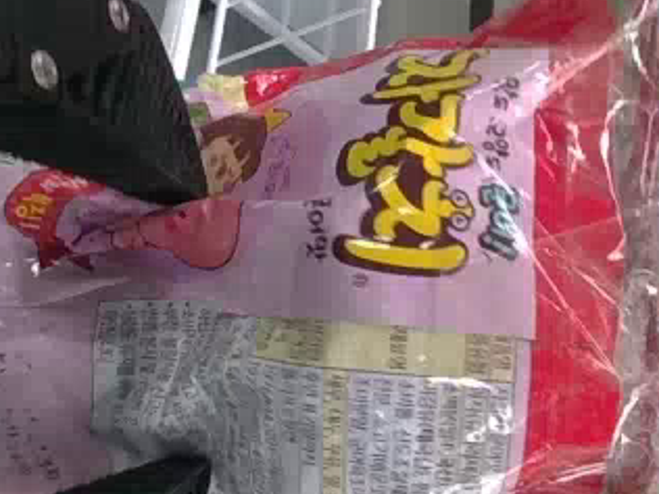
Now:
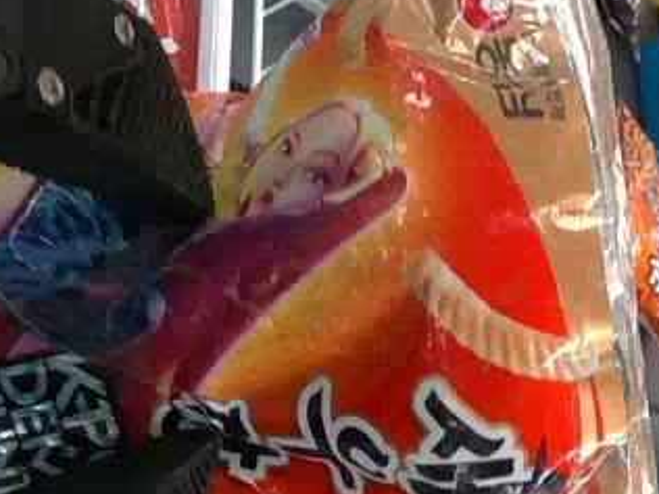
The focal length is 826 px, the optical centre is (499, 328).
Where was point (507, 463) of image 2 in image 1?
moved
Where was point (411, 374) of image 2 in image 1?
moved
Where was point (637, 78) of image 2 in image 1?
hidden
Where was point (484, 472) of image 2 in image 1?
moved
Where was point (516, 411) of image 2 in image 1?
moved
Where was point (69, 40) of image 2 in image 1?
on the gripper
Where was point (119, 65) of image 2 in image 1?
on the gripper
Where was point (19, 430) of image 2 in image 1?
out of view
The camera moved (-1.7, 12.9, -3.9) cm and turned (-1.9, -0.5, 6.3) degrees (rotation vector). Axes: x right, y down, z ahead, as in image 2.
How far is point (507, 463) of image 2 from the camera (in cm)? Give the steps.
Same point in image 1: it moved, so can't triangulate
Estimated depth: about 15.8 cm
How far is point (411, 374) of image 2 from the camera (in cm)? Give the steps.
Same point in image 1: it moved, so can't triangulate
Estimated depth: about 15.5 cm
